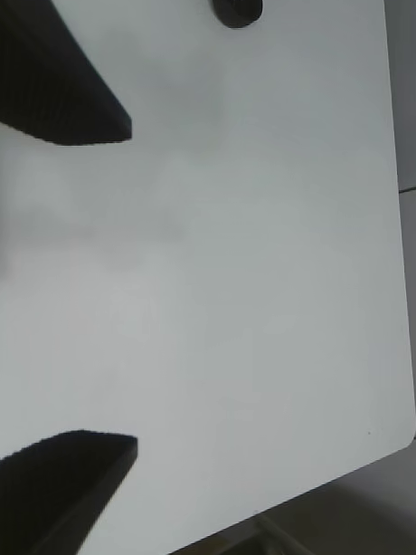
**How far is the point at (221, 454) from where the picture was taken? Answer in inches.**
That's 17.9 in.

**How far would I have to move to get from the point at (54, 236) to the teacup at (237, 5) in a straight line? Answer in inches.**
Approximately 9.9 in.

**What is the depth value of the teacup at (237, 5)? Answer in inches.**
About 18.0 in.

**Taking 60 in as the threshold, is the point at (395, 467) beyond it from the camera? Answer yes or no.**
No

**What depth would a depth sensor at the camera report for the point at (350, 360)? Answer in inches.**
22.0 in or so.

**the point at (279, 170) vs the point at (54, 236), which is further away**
the point at (279, 170)

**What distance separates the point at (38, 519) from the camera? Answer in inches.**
I'd say 3.6 in.

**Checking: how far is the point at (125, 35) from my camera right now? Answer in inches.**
Depth: 16.4 in.

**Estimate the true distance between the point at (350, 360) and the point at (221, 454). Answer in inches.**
approx 7.1 in

